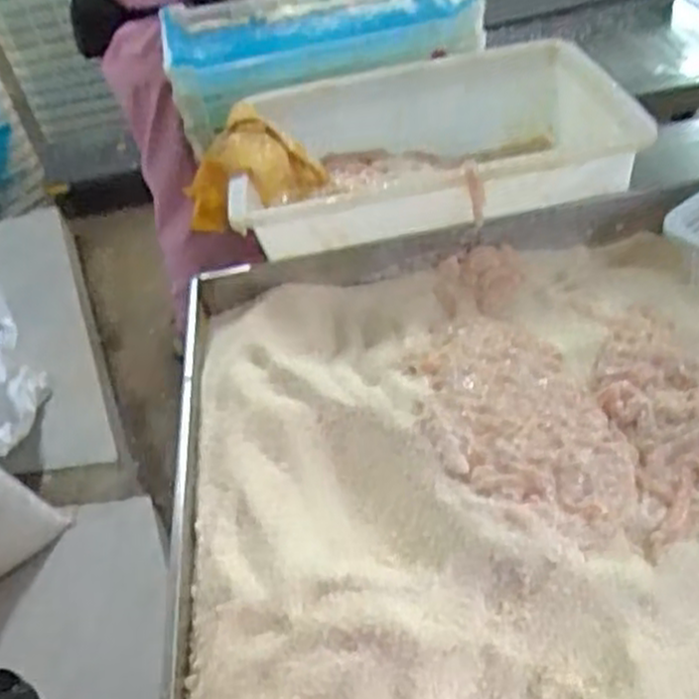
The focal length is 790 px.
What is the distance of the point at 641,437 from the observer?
0.731 metres

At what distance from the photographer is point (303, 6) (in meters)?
1.867

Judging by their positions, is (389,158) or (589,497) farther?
(389,158)

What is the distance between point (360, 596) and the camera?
1.990ft

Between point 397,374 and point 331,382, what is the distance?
7.1cm

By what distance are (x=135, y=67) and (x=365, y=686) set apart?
5.628 ft

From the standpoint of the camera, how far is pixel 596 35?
1900mm

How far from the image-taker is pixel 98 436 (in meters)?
2.206

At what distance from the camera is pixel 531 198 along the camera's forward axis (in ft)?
3.164

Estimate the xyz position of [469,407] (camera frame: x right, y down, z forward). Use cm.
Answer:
(11.7, 5.7, 75.8)

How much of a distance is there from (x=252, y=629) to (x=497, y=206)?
0.595 metres

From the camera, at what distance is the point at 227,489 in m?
0.725

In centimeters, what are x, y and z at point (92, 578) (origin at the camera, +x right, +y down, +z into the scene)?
(-55.8, 50.3, 175.9)

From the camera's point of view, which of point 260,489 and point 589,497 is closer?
point 589,497

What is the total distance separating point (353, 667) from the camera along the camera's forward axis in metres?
0.560

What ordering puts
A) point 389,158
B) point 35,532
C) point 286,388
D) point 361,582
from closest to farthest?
point 361,582, point 286,388, point 389,158, point 35,532

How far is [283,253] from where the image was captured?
989 millimetres

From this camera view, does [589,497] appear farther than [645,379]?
No

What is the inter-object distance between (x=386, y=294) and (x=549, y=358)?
9.83 inches

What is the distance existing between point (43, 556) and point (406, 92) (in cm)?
127.5

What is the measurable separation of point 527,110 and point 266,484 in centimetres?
78.0

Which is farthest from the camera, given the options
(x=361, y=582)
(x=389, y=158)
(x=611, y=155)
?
(x=389, y=158)

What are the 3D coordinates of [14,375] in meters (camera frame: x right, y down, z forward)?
(-0.841, 0.070, 2.078)
